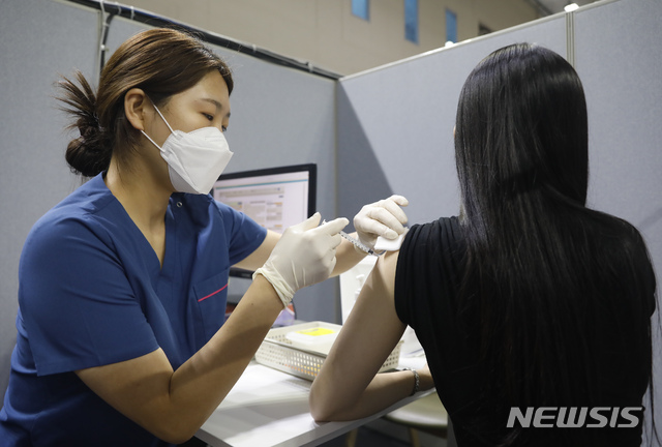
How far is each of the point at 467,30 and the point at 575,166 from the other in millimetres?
4795

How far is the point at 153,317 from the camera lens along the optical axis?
33.3 inches

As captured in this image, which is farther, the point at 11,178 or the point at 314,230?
the point at 11,178

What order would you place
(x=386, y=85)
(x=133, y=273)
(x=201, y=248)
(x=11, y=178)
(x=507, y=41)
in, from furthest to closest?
(x=386, y=85), (x=507, y=41), (x=11, y=178), (x=201, y=248), (x=133, y=273)

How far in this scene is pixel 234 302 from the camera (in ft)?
5.16

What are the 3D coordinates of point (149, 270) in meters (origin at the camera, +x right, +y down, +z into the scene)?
(-0.37, 0.10, 0.91)

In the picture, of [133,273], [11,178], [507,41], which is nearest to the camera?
[133,273]

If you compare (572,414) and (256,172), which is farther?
(256,172)

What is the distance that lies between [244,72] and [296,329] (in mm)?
1051

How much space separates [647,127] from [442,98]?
657mm

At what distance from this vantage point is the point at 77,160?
1010 mm

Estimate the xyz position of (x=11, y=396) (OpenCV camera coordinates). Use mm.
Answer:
(-598, 325, 842)

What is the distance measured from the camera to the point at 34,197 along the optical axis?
129 centimetres

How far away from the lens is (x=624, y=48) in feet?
4.22

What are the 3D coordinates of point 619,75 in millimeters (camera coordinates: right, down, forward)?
(830, -428, 1295)

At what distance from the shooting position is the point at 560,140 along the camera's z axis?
66 centimetres

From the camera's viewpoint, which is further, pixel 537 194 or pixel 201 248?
pixel 201 248

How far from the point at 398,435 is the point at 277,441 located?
1046 millimetres

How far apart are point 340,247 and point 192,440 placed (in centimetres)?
58

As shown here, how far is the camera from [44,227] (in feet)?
2.50

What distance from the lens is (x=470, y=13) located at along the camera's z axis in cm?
491

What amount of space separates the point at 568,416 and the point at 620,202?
0.89m

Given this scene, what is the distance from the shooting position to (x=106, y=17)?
1.41 meters
